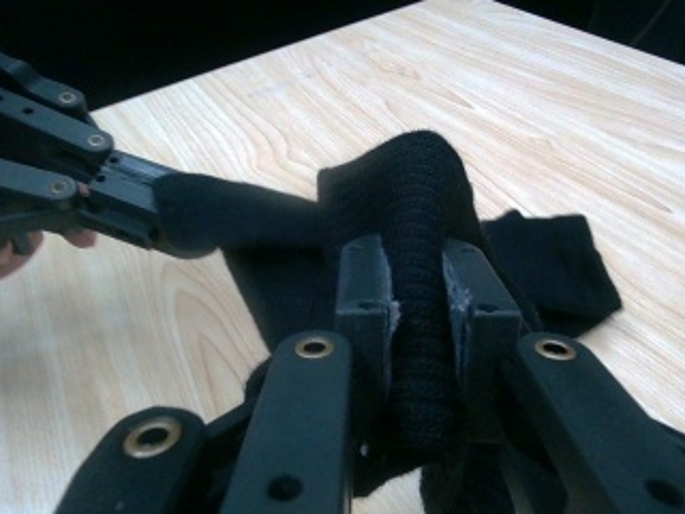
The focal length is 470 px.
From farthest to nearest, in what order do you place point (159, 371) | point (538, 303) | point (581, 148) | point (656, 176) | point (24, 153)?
point (581, 148)
point (656, 176)
point (159, 371)
point (538, 303)
point (24, 153)

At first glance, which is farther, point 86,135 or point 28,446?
point 28,446

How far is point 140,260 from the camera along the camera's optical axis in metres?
0.308

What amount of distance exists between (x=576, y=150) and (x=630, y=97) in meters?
0.100

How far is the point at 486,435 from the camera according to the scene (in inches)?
2.88

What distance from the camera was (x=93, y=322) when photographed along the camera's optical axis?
27.6 centimetres

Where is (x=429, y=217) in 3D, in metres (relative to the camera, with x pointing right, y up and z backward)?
(0.016, 0.007, -0.086)

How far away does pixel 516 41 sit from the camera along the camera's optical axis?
47.8 cm

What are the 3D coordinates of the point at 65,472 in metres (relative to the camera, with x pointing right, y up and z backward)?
(-0.126, -0.098, -0.216)

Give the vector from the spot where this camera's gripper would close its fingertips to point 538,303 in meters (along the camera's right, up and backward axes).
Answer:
(0.081, -0.016, -0.109)

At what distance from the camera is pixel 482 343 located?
0.225ft

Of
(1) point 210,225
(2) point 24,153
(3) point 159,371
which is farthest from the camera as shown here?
(3) point 159,371

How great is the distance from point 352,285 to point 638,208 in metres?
0.293

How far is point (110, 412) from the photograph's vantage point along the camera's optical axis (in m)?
0.235

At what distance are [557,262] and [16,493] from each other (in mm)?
279

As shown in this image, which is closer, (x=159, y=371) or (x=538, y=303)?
(x=538, y=303)

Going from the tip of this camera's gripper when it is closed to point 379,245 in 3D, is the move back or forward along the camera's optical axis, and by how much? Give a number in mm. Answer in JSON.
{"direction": "back", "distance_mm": 25}

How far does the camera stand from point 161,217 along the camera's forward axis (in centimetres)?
15.3

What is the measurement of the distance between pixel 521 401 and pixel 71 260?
0.324 metres

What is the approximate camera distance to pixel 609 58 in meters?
0.435

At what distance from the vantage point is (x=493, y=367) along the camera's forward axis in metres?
0.070

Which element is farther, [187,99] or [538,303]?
[187,99]

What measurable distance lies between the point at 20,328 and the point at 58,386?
57mm

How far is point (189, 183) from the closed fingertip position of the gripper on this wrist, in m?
0.082

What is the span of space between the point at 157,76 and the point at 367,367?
629mm

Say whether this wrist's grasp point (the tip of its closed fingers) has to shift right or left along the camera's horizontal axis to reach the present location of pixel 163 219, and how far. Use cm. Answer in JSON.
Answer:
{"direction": "left", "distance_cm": 7.1}

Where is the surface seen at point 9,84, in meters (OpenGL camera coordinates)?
(-0.122, 0.063, -0.174)
